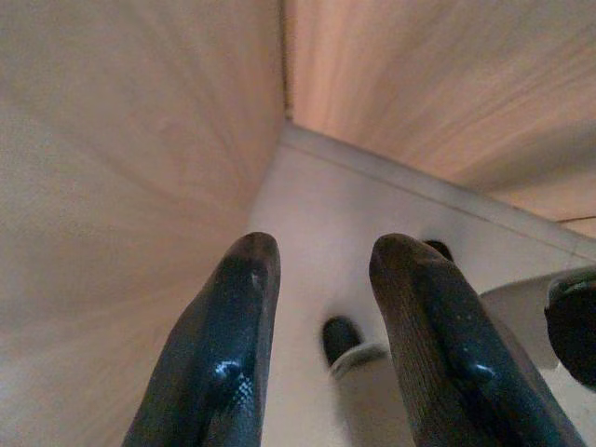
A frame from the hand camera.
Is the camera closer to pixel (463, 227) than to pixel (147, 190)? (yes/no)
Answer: no
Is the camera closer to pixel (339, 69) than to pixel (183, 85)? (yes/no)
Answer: no
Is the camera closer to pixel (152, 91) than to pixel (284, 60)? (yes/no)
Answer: yes
